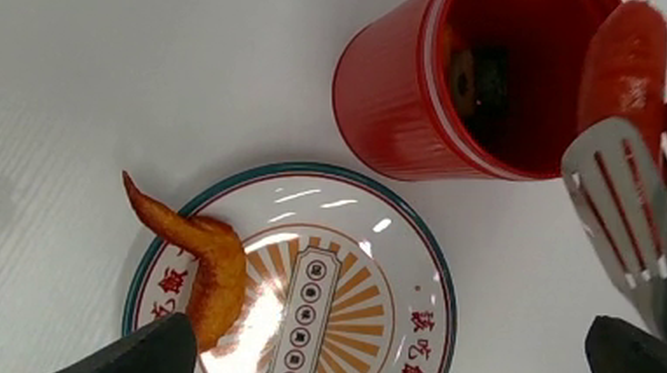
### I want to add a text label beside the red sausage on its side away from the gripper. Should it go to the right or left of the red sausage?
right

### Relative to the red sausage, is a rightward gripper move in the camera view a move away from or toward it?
toward

